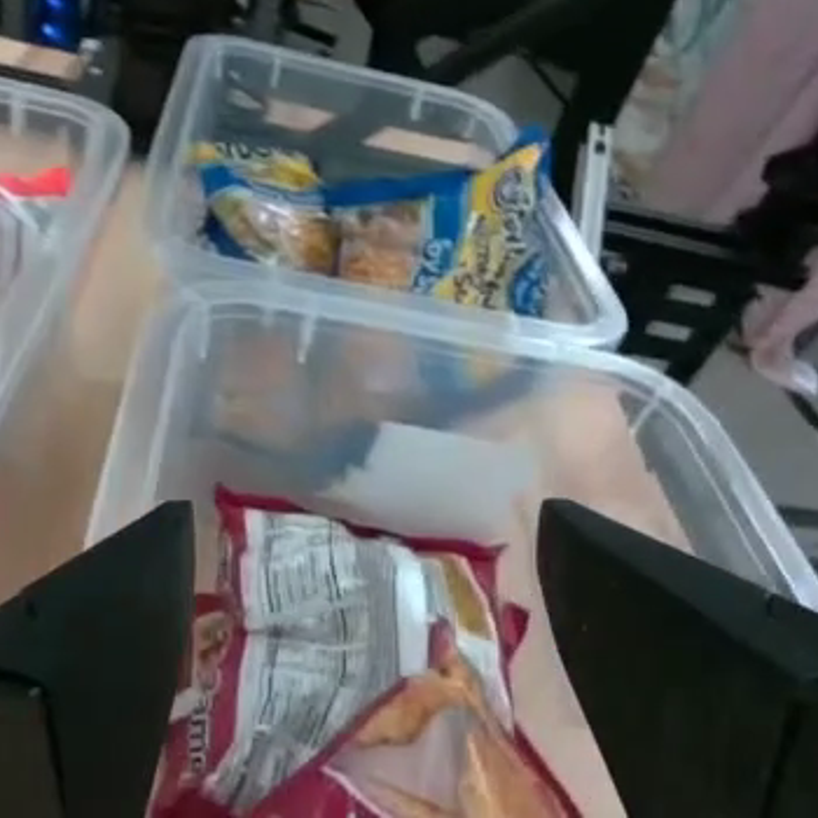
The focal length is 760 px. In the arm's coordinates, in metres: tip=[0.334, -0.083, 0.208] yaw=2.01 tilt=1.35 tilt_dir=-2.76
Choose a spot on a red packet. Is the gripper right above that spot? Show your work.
Red packet: at (347, 655)
Going straight down, the gripper lands at: (289, 724)
Offset right in the picture ~ 0.037 m
Offset up in the picture ~ 0.082 m
Picture right, in the arm's axes = (cos(yaw), sin(yaw)) = (cos(2.01), sin(2.01)) = (-0.425, 0.905)
Picture up, in the arm's axes = (-sin(yaw), cos(yaw)) = (-0.905, -0.425)
Move = offset right * picture right + offset up * picture up = 0.037 * (-0.425, 0.905) + 0.082 * (-0.905, -0.425) = (-0.090, -0.001) m
Goal = tip + move = (0.334, -0.083) + (-0.090, -0.001) = (0.244, -0.084) m
Distance to move = sqrt((-0.090)**2 + (-0.001)**2) = 0.090 m
Lined up (within 0.02 m)? 0.090 >= 0.02, so no
